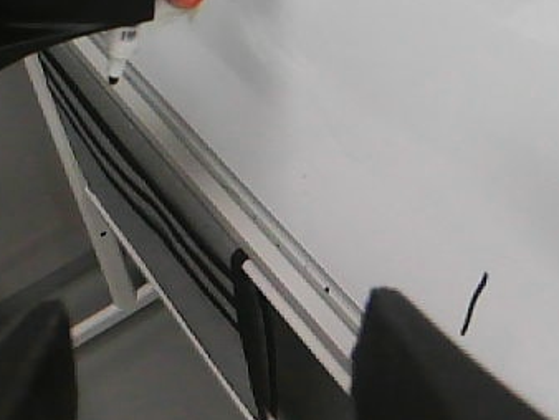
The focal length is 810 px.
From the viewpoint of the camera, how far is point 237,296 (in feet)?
2.089

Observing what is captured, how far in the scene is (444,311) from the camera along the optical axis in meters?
0.359

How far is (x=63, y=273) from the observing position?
1389 millimetres

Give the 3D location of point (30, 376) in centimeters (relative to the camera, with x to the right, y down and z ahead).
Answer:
(-2.7, 1.8, 8.9)

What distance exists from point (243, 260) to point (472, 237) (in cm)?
30.2

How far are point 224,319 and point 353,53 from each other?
1.443 feet

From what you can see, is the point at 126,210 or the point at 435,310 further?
the point at 126,210

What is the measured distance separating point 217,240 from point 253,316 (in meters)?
0.080

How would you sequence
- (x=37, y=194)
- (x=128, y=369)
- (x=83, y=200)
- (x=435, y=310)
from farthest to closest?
(x=128, y=369) > (x=37, y=194) > (x=83, y=200) > (x=435, y=310)

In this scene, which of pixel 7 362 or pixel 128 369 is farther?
pixel 128 369

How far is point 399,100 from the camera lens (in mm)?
305

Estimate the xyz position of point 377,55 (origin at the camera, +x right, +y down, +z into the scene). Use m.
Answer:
(0.037, -0.058, 0.301)

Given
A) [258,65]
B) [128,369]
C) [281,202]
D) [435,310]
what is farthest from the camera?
[128,369]

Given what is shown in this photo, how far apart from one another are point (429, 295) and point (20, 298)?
113.1 cm

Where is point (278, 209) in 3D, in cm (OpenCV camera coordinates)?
(-0.1, -0.1, 46.6)

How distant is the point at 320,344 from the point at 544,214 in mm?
290

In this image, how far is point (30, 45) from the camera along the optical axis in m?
0.283

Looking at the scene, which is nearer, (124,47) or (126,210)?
(124,47)

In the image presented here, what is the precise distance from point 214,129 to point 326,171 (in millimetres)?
129

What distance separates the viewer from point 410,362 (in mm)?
93

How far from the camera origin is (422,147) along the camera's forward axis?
30.8 cm

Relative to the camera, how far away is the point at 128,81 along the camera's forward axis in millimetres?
620

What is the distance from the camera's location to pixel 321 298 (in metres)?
0.494
